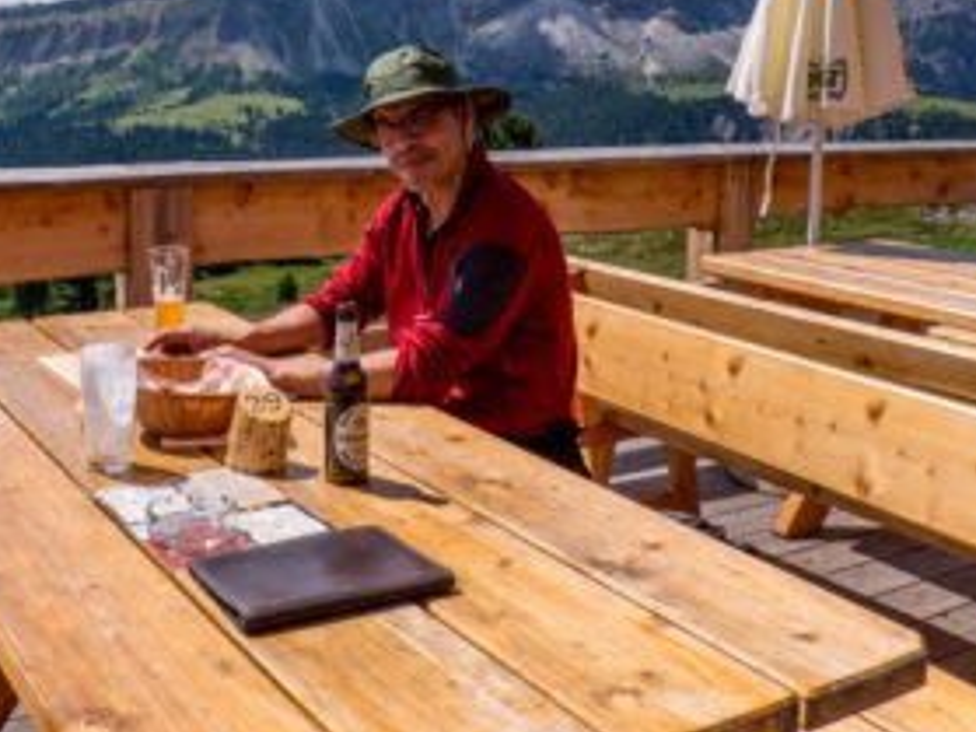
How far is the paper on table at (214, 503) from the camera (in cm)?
204.6
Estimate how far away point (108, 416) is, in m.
2.236
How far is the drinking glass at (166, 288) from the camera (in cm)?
279.7
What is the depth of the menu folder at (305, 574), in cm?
171.6
